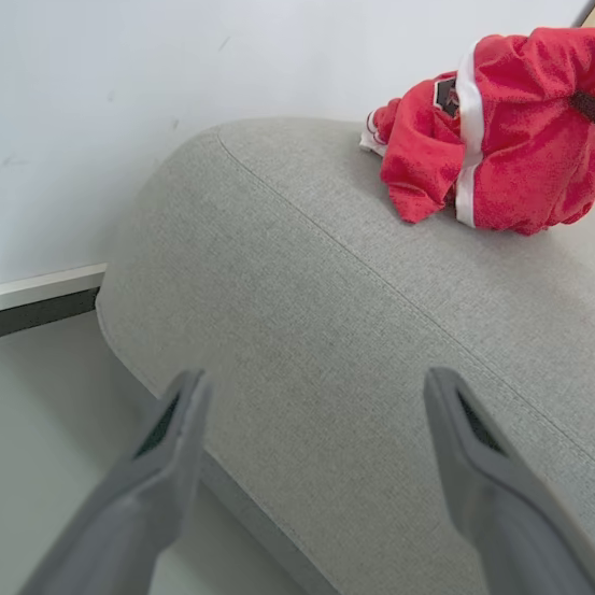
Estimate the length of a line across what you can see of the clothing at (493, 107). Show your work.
True size ≈ 14.0 cm
Edge pixels: (482, 227), (501, 36)
Apparent size = √((501 - 482)² + (227 - 36)²) = 192 px
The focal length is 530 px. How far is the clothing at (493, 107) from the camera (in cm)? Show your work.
Distance = focal length × true size / apparent size = 530 × 14.0 / 192 = 38.6 cm
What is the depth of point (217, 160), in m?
0.415
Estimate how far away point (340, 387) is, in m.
0.370
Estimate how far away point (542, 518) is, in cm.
6.9
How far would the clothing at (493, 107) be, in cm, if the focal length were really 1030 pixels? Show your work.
Distance = focal length × true size / apparent size = 1030 × 14.0 / 192 = 75.1 cm
